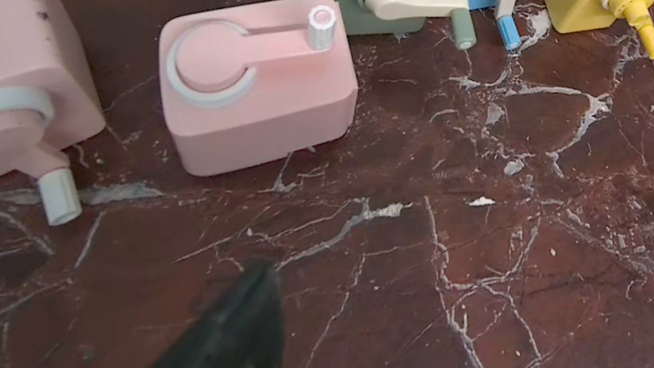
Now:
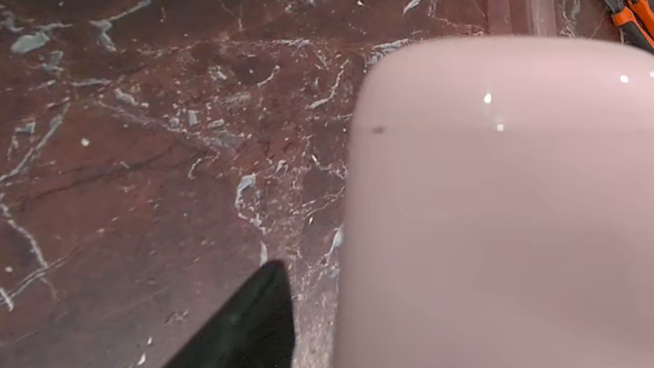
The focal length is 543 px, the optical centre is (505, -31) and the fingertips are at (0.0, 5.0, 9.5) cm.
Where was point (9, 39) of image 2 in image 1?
[502, 163]
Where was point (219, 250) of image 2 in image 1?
out of view
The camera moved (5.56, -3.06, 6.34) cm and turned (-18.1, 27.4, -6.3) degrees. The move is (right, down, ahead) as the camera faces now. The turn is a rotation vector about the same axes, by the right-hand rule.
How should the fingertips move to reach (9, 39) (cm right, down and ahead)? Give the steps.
In image 1: (502, 163)
Lens distortion: small
Corrected for the turn = (502, 163) rotated by (18.1, -27.4, 6.3) degrees = (213, -23)
Shift in x = 213 - 9 = 204 px
Pixels from centre = 213 - 505 = -292 px
Depth = (focal length · move right - pixels from centre · move ahead) / shift = (543 · 5.56 - (-292) · 6.34) / 204 = (3019.08 - (-1851.28)) / 204 = 4870.36 / 204 = 23.9 cm
Right of the camera ≈ -21.9 cm
Down from the camera ≈ 2.9 cm
Offset = (right, down, depth) - fingertips = (-21.9, 2.9, 23.9) - (0.0, 5.0, 9.5) = (-21.9, -2.1, 14.4) cm
Between the fingers? no
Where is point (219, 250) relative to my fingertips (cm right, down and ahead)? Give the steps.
In image 1: out of view, so can't triangulate
Depth by eye ≈ 27.2 cm
Right of the camera ≈ -14.4 cm
Down from the camera ≈ 13.2 cm
Offset = (right, down, depth) - fingertips = (-14.4, 13.2, 27.2) - (0.0, 5.0, 9.5) = (-14.4, 8.2, 17.7) cm
Between the fingers? no
